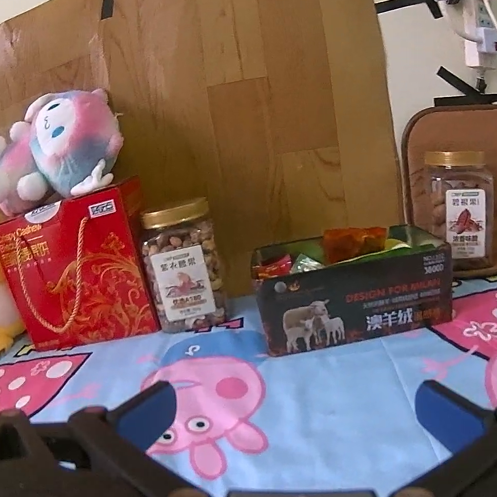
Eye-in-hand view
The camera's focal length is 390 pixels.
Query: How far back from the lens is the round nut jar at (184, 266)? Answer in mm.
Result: 423 millimetres
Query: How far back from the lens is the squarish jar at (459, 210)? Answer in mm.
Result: 460 millimetres
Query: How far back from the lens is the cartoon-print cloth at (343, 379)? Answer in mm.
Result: 324 millimetres
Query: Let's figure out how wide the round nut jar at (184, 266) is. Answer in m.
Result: 0.089 metres
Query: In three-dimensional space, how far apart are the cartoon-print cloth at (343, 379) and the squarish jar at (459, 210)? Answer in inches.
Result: 11.2 inches
